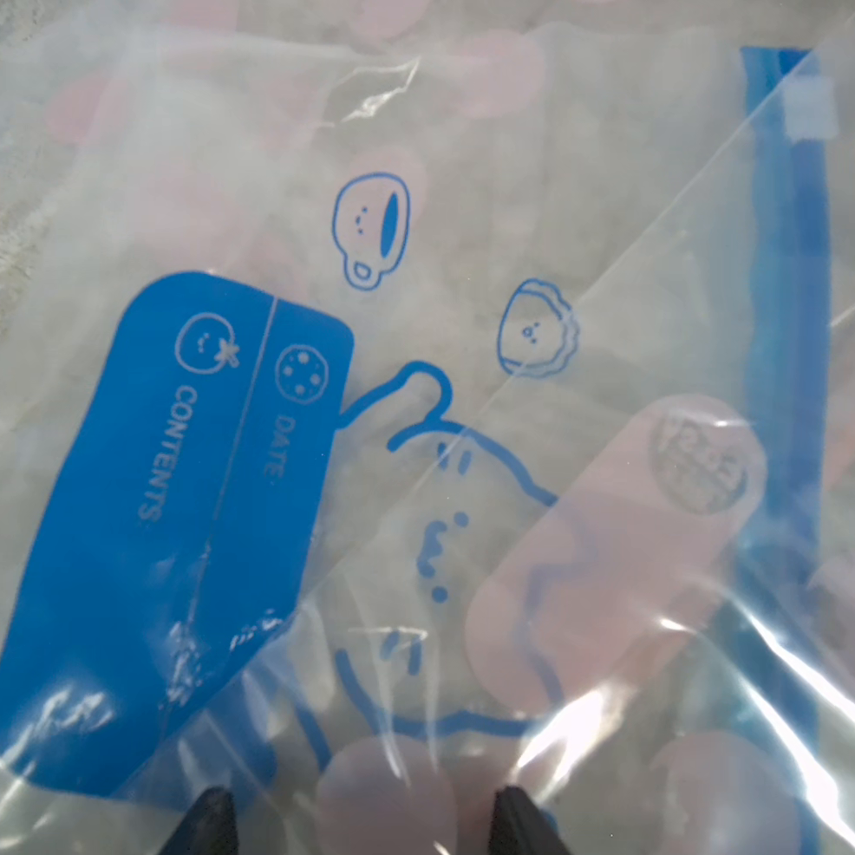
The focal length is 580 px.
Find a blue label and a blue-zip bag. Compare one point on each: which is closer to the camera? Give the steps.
Blue label: at (167, 530), depth ≈ 11.5 cm
Blue-zip bag: at (354, 223), depth ≈ 13.9 cm
Comparison: 11.5 < 13.9
Answer: blue label
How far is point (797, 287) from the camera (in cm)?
12.5
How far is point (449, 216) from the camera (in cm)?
13.8
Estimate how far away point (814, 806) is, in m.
0.10
